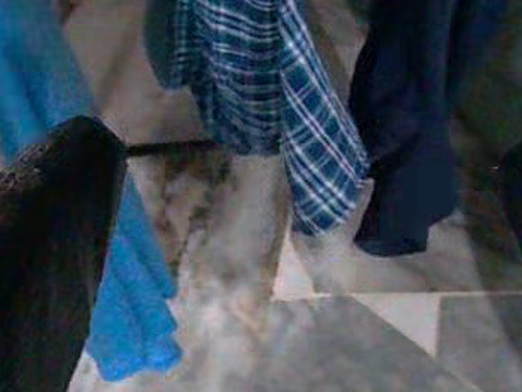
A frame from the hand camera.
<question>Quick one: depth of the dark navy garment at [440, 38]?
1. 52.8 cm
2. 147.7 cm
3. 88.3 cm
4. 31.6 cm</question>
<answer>1</answer>
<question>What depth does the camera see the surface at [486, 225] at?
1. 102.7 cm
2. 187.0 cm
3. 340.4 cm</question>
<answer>1</answer>
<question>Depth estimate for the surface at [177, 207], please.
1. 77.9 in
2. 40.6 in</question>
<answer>2</answer>
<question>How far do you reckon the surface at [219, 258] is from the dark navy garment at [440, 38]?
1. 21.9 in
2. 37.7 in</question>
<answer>1</answer>
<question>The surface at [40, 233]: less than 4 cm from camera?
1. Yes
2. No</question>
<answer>2</answer>
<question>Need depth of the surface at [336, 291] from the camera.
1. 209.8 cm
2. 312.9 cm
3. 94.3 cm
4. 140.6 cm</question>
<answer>3</answer>
